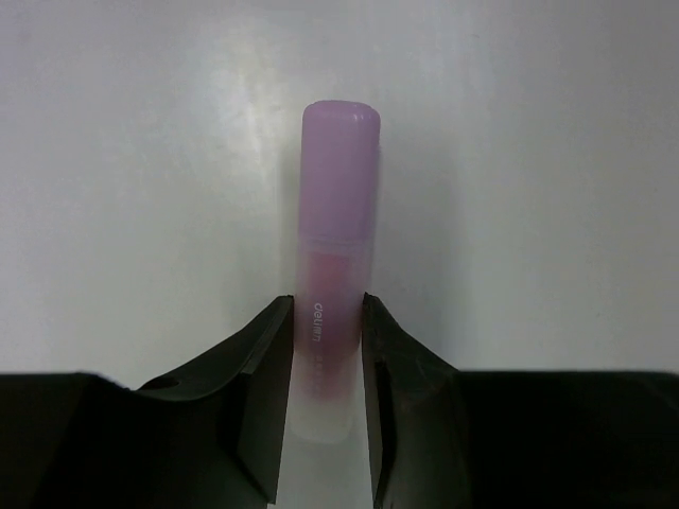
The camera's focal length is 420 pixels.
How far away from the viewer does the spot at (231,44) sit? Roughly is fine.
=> 138 mm
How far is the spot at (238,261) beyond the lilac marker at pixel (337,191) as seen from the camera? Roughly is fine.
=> 30 mm
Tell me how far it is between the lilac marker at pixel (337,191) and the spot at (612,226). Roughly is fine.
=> 111 mm
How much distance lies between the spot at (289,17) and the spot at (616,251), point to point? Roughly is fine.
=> 149 mm
